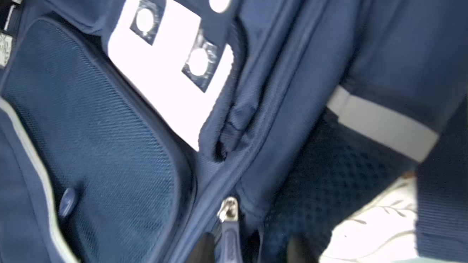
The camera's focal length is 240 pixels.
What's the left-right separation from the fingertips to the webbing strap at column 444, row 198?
My estimate is 0.101 meters to the right.

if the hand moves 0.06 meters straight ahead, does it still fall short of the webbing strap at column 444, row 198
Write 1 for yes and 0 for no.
0

